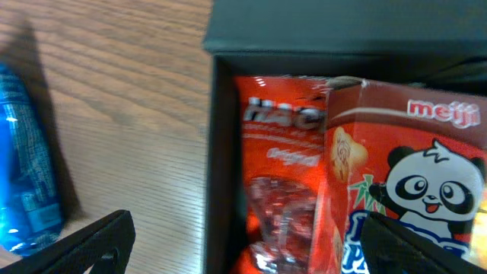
What is the depth gap between the gripper fingertips and the blue Oreo packet at (31, 218), along the approach direction only in millimetres? Roughly is fine. Just the number.
79
Should the TCP slide left or right to align with the blue Oreo packet at (31, 218)?
left
Alignment to the red-brown Meiji Hello Panda packet at (406, 138), two components please: lateral and vertical. (Unit: millimetres) Roughly is fine. Just the number. Positive means right and up.
68, 27
how far ahead along the gripper direction is the red-brown Meiji Hello Panda packet at (406, 138)
(Unit: millimetres) Roughly is fine. Just the number.
21
